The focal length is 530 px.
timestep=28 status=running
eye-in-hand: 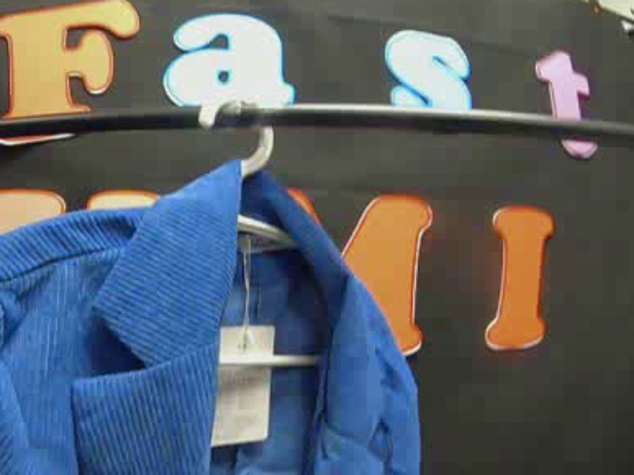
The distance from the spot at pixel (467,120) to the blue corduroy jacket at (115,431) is 11.8 inches.
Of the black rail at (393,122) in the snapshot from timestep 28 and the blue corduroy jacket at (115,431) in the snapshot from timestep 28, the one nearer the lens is the blue corduroy jacket.
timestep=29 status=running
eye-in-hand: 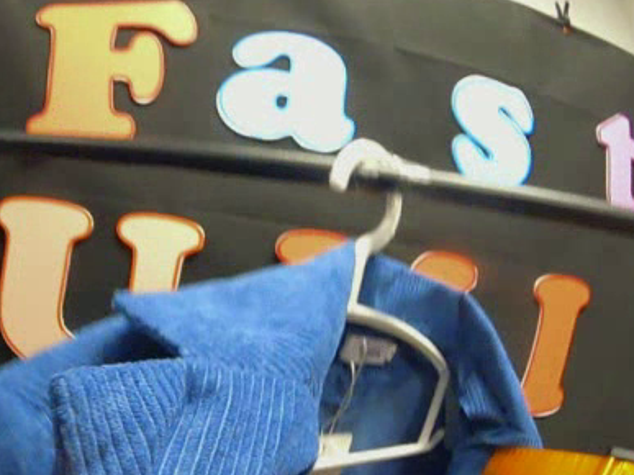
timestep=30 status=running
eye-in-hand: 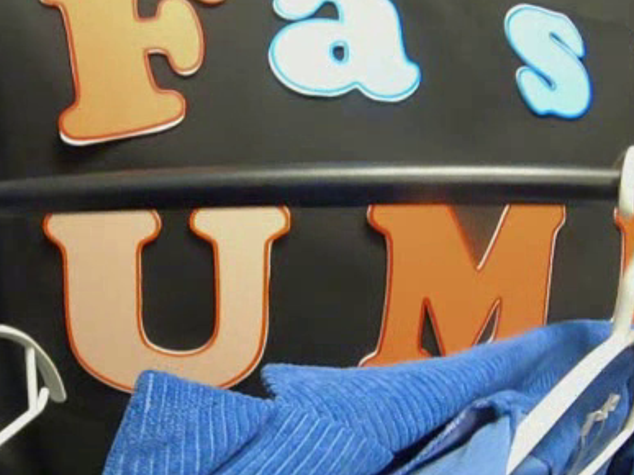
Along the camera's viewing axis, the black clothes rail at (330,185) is 7.8 inches out.
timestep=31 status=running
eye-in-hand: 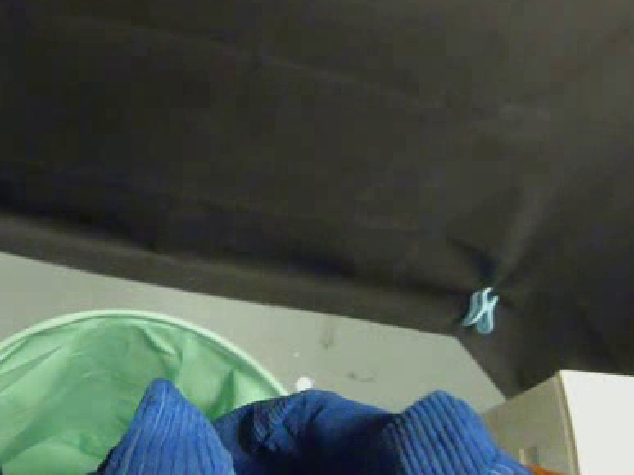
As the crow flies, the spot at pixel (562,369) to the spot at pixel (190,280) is 48.3 inches.
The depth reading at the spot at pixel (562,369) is 59.5 inches.
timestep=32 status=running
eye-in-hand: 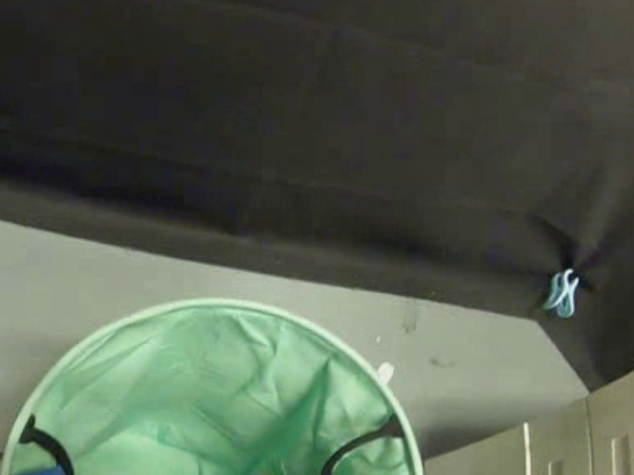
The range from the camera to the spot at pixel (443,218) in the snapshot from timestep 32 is 39.6 inches.
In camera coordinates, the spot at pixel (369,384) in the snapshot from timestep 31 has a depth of 44.7 inches.
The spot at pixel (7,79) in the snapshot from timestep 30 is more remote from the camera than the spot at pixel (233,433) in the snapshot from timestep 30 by 18.5 inches.
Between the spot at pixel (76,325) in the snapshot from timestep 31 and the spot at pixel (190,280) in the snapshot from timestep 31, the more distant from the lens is the spot at pixel (190,280) in the snapshot from timestep 31.
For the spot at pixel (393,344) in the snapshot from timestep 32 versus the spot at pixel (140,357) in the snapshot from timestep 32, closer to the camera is the spot at pixel (140,357) in the snapshot from timestep 32.
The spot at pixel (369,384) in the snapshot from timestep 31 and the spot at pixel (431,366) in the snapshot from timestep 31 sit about 8.1 inches from each other.
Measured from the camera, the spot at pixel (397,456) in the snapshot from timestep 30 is 5.6 inches away.
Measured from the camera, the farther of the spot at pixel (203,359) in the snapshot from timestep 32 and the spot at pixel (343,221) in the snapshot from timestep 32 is the spot at pixel (343,221) in the snapshot from timestep 32.
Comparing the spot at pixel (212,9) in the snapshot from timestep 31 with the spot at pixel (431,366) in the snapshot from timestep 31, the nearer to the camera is the spot at pixel (212,9) in the snapshot from timestep 31.
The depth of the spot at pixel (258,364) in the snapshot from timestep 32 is 22.2 inches.
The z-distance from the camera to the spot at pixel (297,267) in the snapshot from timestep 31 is 43.4 inches.
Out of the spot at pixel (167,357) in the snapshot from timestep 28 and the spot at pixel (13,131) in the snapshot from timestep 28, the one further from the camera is the spot at pixel (13,131) in the snapshot from timestep 28.
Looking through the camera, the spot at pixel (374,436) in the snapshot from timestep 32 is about 19.6 inches away.
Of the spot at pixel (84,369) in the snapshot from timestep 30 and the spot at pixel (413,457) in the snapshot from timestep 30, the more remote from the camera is the spot at pixel (84,369) in the snapshot from timestep 30.
